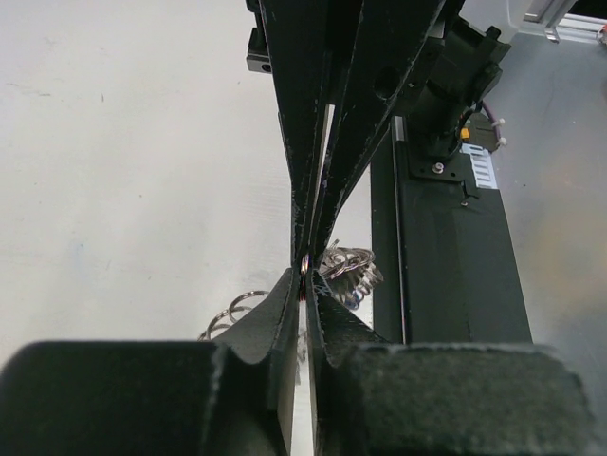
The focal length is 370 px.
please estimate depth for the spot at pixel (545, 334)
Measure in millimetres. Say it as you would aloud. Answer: three hundred eighty-six millimetres
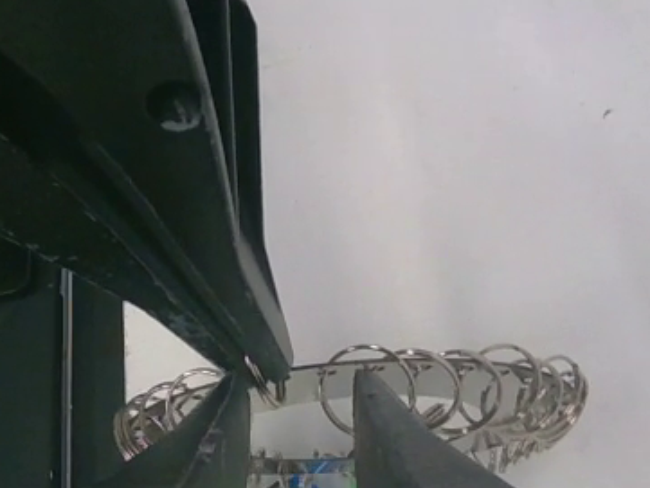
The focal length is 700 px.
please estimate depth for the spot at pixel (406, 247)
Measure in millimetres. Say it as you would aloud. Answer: three hundred sixty millimetres
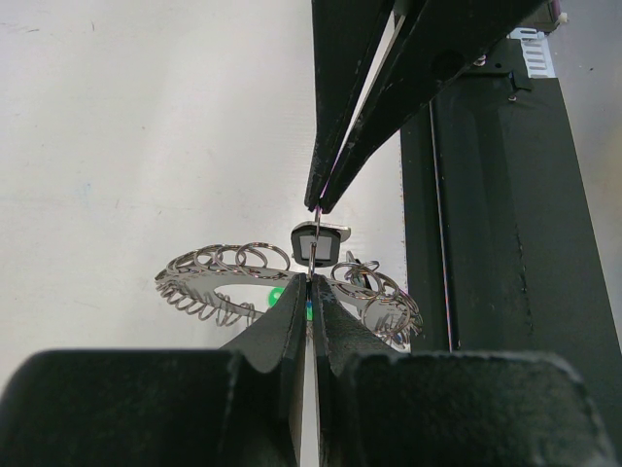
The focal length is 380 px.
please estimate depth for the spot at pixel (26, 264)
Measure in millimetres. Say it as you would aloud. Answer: three hundred thirty-seven millimetres
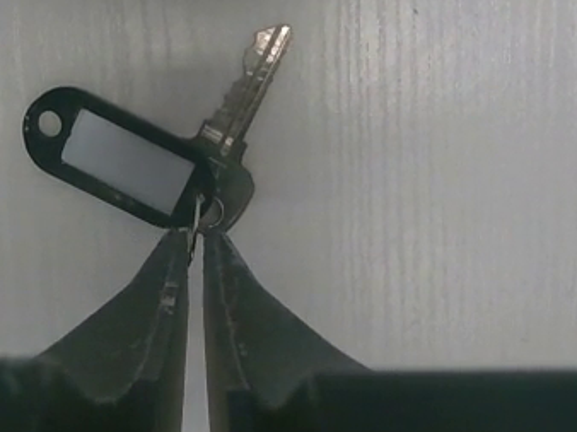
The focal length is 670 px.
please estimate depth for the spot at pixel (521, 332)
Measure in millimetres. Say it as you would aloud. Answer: one hundred seventy-four millimetres
